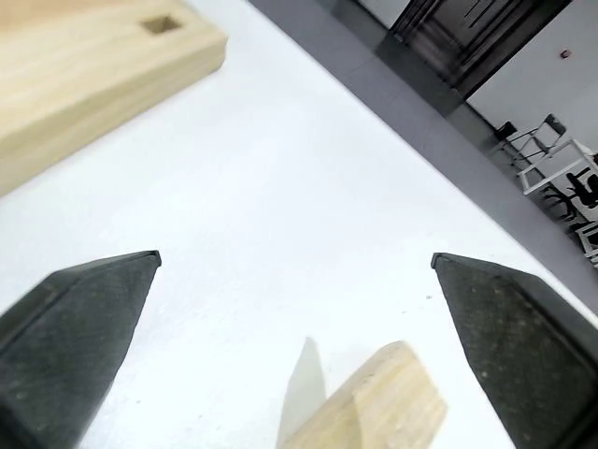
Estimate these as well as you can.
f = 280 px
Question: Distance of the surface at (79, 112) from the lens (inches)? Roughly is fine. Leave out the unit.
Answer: 5

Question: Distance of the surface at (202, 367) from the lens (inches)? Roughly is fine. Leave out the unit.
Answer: 5

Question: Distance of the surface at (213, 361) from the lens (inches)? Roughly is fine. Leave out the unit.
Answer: 5

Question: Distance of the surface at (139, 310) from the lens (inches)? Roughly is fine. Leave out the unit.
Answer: 3

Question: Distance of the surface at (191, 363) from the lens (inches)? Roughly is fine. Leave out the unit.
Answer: 5

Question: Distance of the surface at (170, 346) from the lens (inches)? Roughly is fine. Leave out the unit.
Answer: 5

